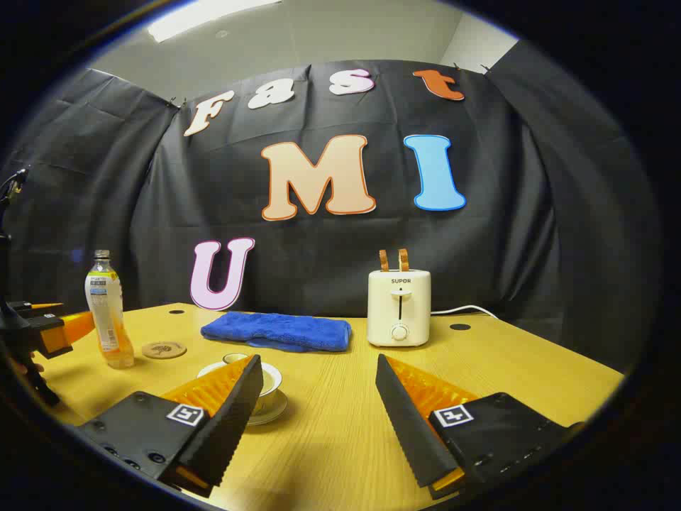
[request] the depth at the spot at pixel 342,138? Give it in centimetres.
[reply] 70.8 centimetres.
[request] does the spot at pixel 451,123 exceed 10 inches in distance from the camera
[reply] Yes.
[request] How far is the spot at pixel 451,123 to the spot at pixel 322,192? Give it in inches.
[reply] 22.6 inches.
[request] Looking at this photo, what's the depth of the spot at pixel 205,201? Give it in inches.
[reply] 32.7 inches.
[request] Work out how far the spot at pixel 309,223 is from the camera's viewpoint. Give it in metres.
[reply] 0.742 metres.
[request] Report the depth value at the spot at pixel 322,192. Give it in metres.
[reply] 0.724 metres.
